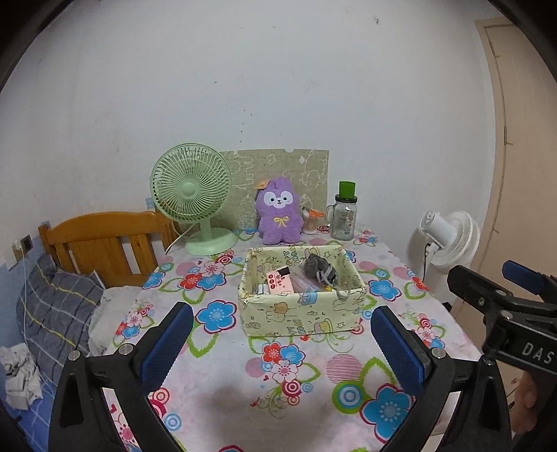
camera range to the pink packet @ (x=279, y=282)	368 millimetres
measured depth of the pale yellow fabric box @ (x=303, y=313)	311 millimetres
nearer item, the wooden bed headboard @ (x=101, y=243) vs the green desk fan @ (x=195, y=194)	The green desk fan
which nearer the green lid @ (x=347, y=189) or the grey soft pouch @ (x=317, y=266)	The grey soft pouch
the pale yellow fabric box @ (x=303, y=313) → the grey soft pouch @ (x=317, y=266) length	87 millimetres
Euclidean the purple plush toy @ (x=279, y=215)–the green lid @ (x=347, y=189)	224 millimetres
distance between the point at (x=293, y=233) and the wooden bed headboard @ (x=101, y=243)	828 millimetres
the purple plush toy @ (x=279, y=215) distance from lens	642 millimetres
